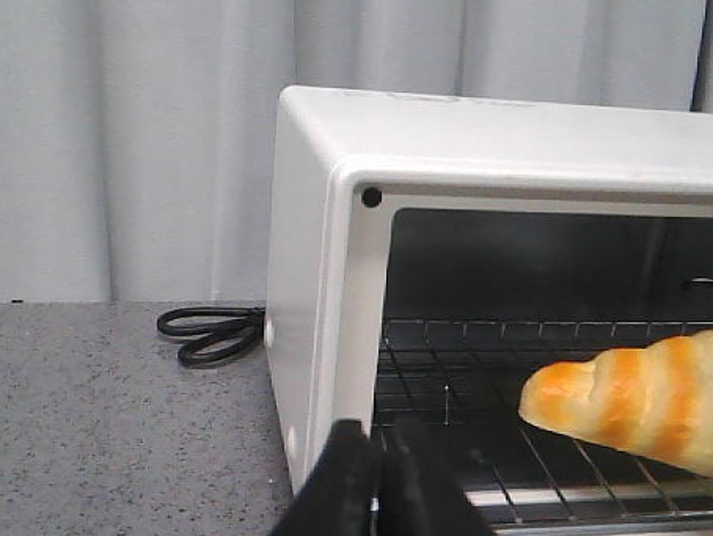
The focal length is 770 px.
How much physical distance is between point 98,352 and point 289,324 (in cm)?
22.5

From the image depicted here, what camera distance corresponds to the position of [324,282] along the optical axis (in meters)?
0.302

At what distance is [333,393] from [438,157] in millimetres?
104

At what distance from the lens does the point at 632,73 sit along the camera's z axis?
71.4 cm

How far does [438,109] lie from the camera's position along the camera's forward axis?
433 mm

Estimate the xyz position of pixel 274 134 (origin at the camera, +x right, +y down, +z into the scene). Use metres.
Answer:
(-0.066, -0.107, 0.622)

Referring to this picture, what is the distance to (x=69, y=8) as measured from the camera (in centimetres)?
56.3

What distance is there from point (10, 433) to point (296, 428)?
200mm

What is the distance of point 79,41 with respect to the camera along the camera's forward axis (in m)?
0.574

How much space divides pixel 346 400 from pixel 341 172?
0.097 m

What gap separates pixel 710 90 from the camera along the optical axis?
72.9 centimetres

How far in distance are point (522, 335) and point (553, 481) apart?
0.178 m

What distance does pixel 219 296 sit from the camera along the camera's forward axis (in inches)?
26.36

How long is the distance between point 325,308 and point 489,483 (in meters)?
0.131

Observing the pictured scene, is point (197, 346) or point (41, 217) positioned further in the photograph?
point (41, 217)

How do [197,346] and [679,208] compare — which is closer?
[679,208]

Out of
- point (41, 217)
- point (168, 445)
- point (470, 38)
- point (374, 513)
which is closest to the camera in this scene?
point (374, 513)

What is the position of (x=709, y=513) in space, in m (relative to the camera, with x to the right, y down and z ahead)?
(0.164, 0.114, 0.361)

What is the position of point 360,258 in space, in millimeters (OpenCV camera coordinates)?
(2, -4, 300)

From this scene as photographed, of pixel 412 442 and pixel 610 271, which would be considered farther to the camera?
pixel 610 271

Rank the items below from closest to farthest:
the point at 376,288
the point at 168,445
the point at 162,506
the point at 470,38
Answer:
the point at 376,288 < the point at 162,506 < the point at 168,445 < the point at 470,38

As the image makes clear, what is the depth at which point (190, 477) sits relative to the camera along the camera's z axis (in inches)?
17.06

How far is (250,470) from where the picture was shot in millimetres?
441
